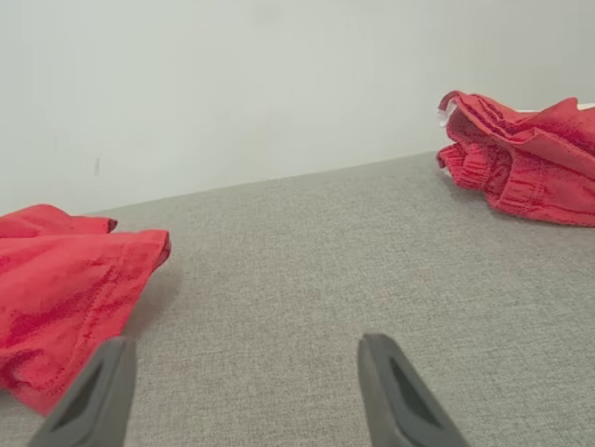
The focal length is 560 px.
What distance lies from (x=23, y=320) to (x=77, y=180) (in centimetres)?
41.9

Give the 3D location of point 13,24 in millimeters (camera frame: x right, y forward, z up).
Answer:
(-272, 561, 189)

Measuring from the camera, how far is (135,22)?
1.882 ft

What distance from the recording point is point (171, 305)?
0.957ft

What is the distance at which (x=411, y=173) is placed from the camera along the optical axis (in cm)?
44.0

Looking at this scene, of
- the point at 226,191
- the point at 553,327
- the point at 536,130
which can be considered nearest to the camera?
the point at 553,327

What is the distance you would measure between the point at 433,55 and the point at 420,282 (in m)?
0.390

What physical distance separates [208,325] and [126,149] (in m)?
0.389

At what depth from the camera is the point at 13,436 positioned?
0.217m

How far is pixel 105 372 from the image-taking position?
9.4cm

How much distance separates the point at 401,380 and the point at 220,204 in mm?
350

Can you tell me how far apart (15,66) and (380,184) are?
392mm

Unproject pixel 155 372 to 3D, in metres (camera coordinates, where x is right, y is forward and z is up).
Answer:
(-0.065, 0.245, -0.067)

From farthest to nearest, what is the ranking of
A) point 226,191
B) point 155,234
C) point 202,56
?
point 202,56, point 226,191, point 155,234

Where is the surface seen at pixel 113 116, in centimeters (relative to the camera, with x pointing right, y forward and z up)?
(-19.1, 60.0, 11.0)

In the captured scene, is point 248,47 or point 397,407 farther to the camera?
point 248,47

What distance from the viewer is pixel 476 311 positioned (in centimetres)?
26.1

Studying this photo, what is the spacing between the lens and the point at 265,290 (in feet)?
0.967

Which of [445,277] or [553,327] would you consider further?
[445,277]

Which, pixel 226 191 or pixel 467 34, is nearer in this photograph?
pixel 226 191

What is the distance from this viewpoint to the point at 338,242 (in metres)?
0.335

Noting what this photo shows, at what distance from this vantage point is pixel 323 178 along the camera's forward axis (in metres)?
0.455

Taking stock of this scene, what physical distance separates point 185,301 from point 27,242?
0.271ft
